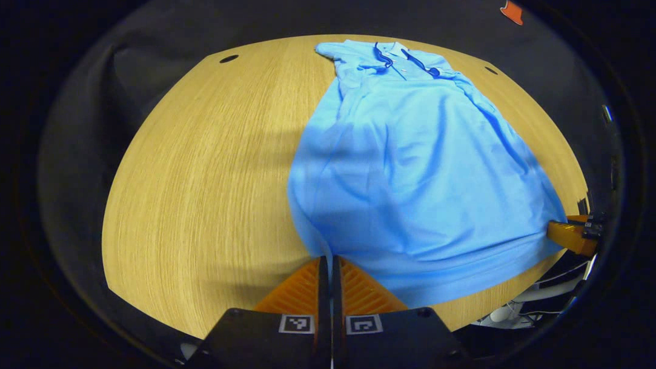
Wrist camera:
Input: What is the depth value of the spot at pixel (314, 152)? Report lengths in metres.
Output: 0.196
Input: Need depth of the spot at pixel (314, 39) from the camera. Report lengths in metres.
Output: 0.396
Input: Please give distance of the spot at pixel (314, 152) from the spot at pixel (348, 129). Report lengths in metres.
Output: 0.052
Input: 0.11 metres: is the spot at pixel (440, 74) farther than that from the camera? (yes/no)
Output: yes
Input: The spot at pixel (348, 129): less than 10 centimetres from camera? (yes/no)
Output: no
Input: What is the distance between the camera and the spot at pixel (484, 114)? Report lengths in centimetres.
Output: 23.0
